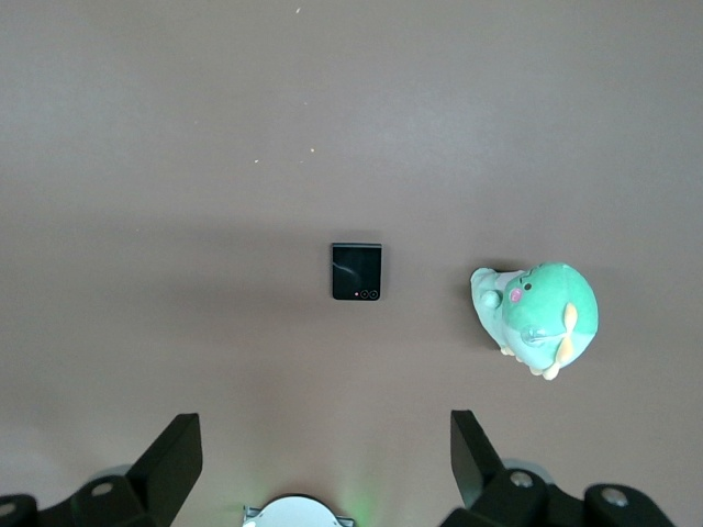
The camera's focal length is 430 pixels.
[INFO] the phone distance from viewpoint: 24.5 inches.
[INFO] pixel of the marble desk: Not in view.
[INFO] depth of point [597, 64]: 22.2 inches.
